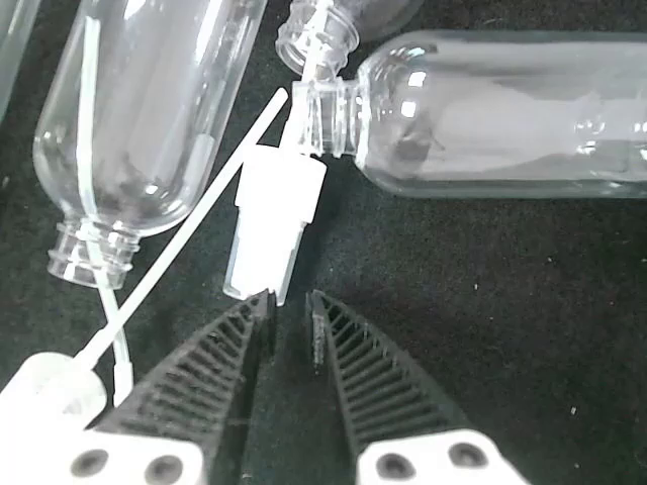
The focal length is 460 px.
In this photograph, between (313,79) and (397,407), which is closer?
(397,407)

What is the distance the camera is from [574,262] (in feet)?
0.449

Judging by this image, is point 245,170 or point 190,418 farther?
point 245,170

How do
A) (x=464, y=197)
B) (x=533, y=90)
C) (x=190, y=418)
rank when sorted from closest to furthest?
(x=190, y=418)
(x=533, y=90)
(x=464, y=197)

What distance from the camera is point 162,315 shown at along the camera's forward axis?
136mm

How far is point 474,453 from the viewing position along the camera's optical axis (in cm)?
7.6

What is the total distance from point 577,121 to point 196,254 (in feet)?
0.357

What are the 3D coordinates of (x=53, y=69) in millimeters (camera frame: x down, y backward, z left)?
(-52, -141, 81)

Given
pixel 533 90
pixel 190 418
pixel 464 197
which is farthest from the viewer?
pixel 464 197

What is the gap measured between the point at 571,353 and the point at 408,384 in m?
0.069

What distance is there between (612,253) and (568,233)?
0.046ft

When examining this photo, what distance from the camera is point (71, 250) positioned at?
0.115 meters

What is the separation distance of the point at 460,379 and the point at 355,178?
6.7 centimetres

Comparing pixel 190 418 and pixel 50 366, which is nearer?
pixel 190 418

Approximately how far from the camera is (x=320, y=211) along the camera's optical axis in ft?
0.452

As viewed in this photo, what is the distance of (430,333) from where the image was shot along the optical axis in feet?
0.443

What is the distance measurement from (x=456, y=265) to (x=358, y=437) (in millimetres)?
70

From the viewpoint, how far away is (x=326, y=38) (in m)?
0.130

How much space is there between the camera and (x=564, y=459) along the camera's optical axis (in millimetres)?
132

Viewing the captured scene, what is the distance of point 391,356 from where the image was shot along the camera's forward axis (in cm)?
10.1

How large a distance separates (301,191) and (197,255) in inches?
1.48

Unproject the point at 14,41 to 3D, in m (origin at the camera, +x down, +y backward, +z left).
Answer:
(-0.057, -0.132, 0.087)

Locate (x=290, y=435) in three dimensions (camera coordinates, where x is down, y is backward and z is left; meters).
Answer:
(0.057, -0.133, 0.008)
